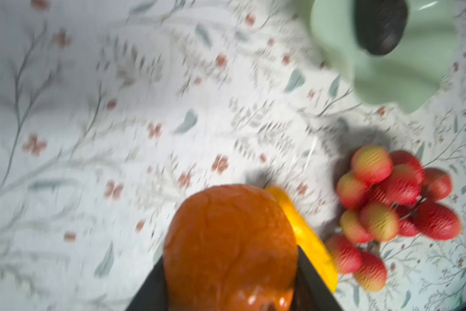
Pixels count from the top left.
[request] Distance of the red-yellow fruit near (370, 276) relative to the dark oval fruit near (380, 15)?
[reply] ~270 mm
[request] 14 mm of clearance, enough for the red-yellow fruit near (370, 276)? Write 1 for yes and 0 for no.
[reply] 0
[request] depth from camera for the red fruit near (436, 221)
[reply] ~244 mm
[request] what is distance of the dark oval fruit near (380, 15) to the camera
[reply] ~265 mm
